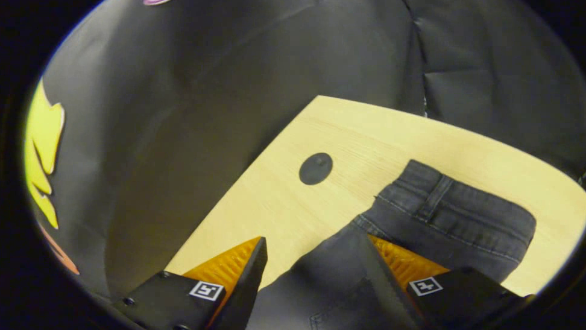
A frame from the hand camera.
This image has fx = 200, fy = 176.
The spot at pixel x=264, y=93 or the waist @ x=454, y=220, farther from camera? the spot at pixel x=264, y=93
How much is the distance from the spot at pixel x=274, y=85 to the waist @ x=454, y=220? approximately 37.0 cm
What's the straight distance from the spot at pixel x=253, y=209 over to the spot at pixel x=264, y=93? approximately 24.3 cm
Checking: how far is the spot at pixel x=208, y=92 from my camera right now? approximately 27.9 cm
